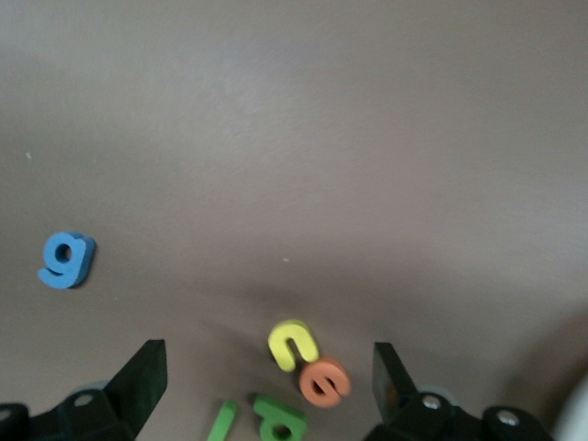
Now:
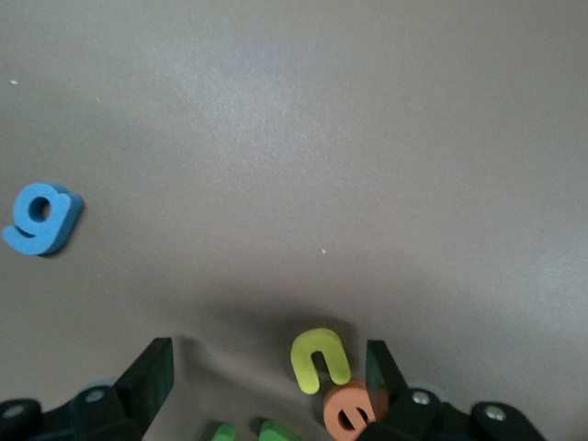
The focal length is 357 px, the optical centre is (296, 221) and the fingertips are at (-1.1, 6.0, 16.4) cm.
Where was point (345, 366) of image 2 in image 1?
[313, 346]
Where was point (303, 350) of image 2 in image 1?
[277, 338]
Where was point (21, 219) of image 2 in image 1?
[51, 262]
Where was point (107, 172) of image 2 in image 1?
[110, 217]
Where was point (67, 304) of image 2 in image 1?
[94, 322]
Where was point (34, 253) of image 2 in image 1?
[64, 286]
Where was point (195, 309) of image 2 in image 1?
[191, 315]
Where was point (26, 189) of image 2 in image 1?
[51, 239]
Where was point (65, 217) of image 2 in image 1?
[83, 256]
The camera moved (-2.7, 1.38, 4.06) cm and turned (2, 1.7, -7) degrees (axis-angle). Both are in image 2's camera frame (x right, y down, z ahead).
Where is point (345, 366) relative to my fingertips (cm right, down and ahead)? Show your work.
In image 1: (313, 346)
Lens distortion: small
With the camera's turn undone = (313, 346) rotated by (-2, -1.7, 7) degrees = (286, 361)
Disparity in x = 286 - 345 = -59 px
Pixels from centre = 286 - 296 = -10 px
Depth = (focal length * move right - pixels from centre * move ahead) / disparity = (357 * (-2.7) - (-10) * 4.06) / (-59) = (-963.9 - (-40.6)) / (-59) = -923.3 / (-59) = 15.6 cm
Right of the camera = (x - centre x) * depth / focal length = (345 - 296) * 15.6 / 357 = 2.1 cm
Down from the camera = (y - centre y) * depth / focal length = (366 - 221) * 15.6 / 357 = 6.3 cm
From the fingertips = (right, down, depth) - fingertips = (2.1, 6.3, 15.6) - (-1.1, 6.0, 16.4) = (3.2, 0.3, -0.8) cm
Between the fingers? maybe
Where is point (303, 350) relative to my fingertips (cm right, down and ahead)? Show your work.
In image 1: (277, 338)
Lens distortion: small
With the camera's turn undone = (277, 338) rotated by (-2, -1.7, 7) degrees = (251, 348)
Disparity in x = 251 - 303 = -52 px
Pixels from centre = 251 - 296 = -45 px
Depth = (focal length * move right - pixels from centre * move ahead) / disparity = (357 * (-2.7) - (-45) * 4.06) / (-52) = (-963.9 - (-182.7)) / (-52) = -781.2 / (-52) = 15.0 cm
Right of the camera = (x - centre x) * depth / focal length = (303 - 296) * 15.0 / 357 = 0.3 cm
Down from the camera = (y - centre y) * depth / focal length = (350 - 221) * 15.0 / 357 = 5.4 cm
From the fingertips = (right, down, depth) - fingertips = (0.3, 5.4, 15.0) - (-1.1, 6.0, 16.4) = (1.4, -0.6, -1.4) cm
Between the fingers? yes
